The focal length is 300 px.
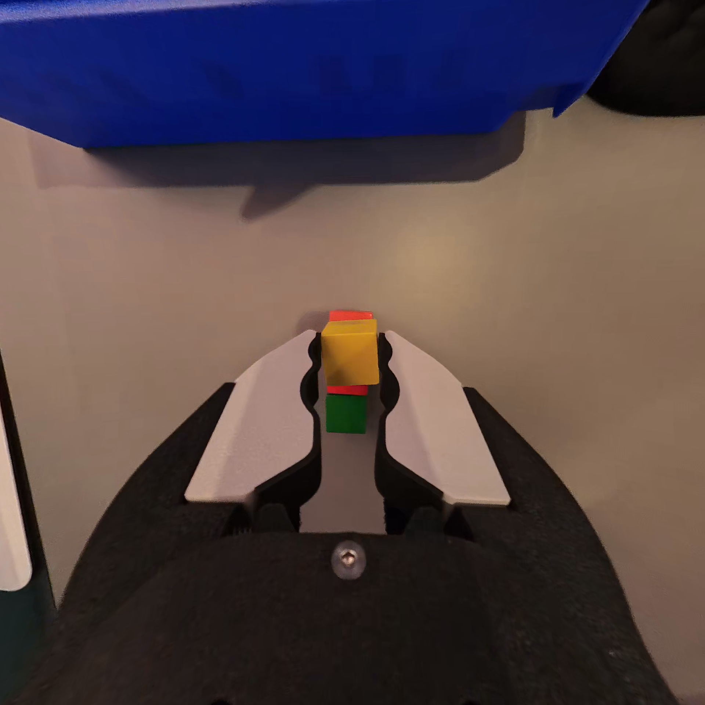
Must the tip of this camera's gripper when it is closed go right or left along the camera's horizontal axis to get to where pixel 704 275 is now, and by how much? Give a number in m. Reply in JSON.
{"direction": "right", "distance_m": 0.209}

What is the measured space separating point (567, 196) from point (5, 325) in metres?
0.40

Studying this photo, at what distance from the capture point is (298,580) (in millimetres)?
47

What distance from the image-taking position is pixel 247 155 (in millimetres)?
186

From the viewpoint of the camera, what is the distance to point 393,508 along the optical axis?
8.69 inches

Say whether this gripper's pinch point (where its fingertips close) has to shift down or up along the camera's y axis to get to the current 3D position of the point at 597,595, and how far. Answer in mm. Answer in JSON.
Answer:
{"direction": "down", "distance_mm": 48}

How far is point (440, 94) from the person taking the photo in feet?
0.43

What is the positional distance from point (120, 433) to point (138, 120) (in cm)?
21.1

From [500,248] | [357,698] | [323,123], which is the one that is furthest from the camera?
[500,248]

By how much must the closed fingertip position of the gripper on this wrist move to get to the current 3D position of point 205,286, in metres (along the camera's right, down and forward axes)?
(-0.101, -0.038, 0.059)

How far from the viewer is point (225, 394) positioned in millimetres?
89

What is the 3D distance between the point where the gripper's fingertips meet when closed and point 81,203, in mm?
213

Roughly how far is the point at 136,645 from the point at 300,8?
14.8 cm

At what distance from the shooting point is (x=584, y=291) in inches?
7.18

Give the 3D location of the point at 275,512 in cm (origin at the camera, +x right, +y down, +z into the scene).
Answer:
(-1.5, 3.2, 5.9)

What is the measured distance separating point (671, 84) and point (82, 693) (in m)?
0.28

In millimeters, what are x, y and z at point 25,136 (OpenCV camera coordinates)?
(-217, -143, 196)

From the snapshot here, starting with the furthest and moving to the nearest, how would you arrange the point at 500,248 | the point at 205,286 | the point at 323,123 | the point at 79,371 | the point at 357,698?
the point at 79,371
the point at 205,286
the point at 500,248
the point at 323,123
the point at 357,698

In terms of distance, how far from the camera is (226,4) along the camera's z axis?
3.34 inches

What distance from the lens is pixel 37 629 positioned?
27.9 centimetres

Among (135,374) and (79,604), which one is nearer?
(79,604)

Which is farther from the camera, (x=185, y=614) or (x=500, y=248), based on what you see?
(x=500, y=248)

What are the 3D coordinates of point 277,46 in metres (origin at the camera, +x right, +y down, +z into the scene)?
(-0.026, -0.105, 0.102)

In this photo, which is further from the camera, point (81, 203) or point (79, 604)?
point (81, 203)

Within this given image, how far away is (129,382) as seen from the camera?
0.729 ft

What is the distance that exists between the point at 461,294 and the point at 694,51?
150 mm

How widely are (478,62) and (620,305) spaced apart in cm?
16.0
